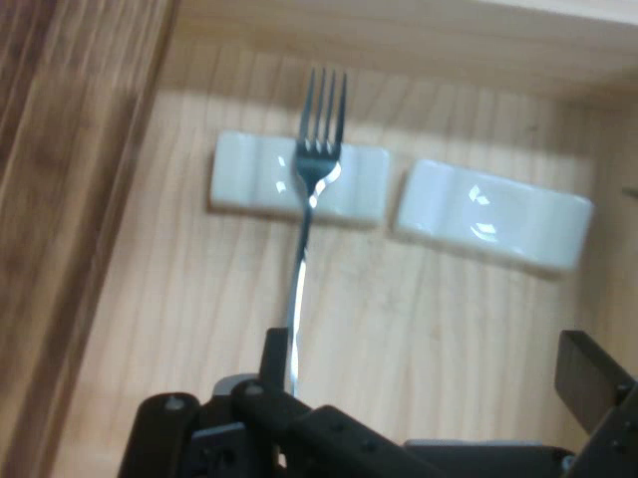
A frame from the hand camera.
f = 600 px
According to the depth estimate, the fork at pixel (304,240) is 366 mm from the camera.
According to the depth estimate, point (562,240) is 365 mm from the camera.
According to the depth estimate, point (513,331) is 364 mm from the camera.
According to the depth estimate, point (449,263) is 370 mm from the camera.
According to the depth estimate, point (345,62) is 389 mm from the camera.
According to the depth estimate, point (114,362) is 361 mm from the camera.
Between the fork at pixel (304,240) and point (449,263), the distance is 90 mm.
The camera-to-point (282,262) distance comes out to 368 mm.
